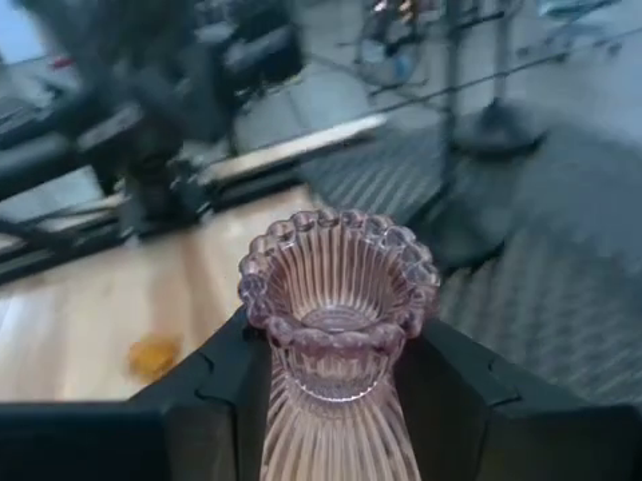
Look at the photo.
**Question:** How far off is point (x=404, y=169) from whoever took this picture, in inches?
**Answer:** about 13.4 in

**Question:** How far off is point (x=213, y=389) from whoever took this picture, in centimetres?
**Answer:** about 6.2 cm

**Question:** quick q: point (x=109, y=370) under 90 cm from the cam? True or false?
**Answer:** true

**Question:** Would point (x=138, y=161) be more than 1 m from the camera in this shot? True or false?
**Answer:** false

